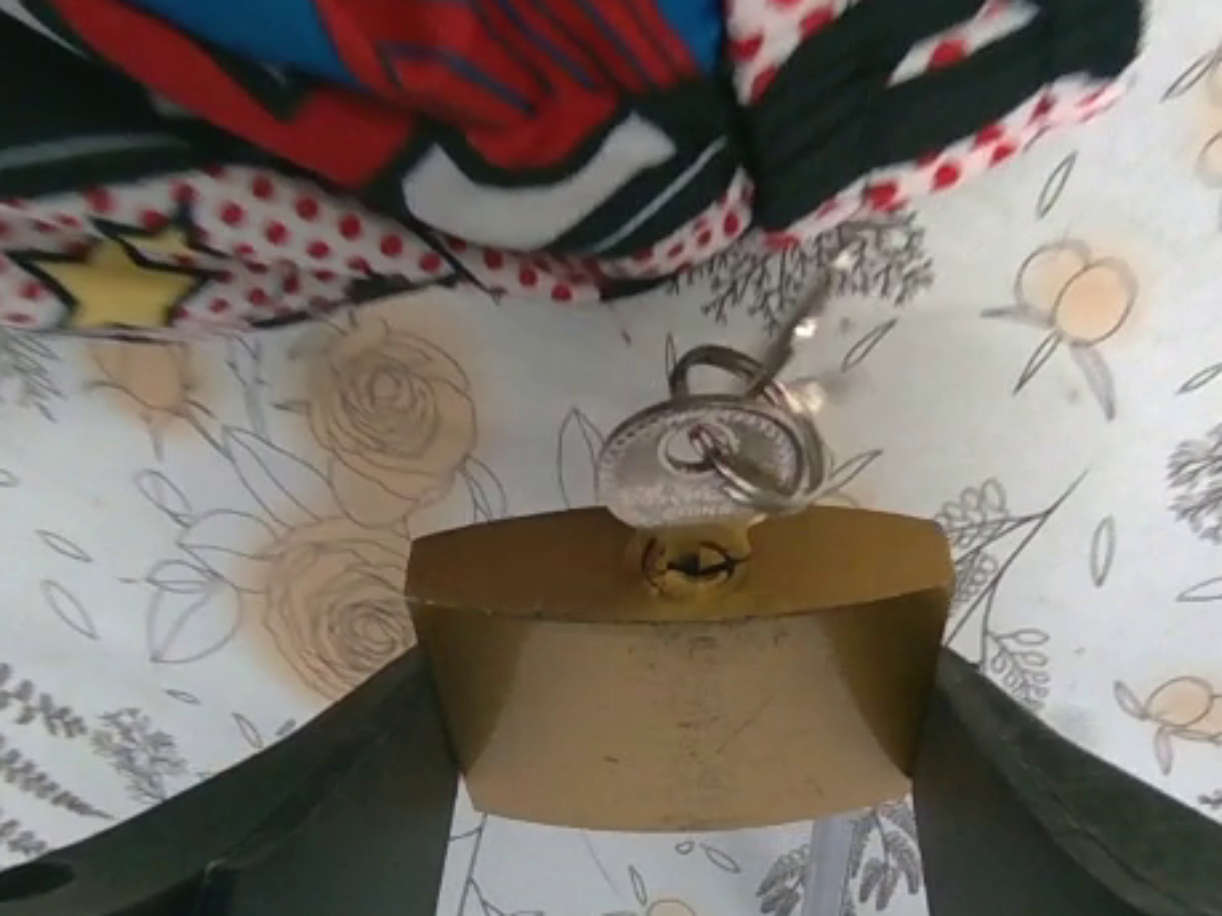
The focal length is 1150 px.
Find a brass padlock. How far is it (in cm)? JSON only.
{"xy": [704, 706], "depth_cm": 12.0}
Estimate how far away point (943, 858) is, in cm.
12.8
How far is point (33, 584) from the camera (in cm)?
19.8
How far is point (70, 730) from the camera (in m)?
0.215
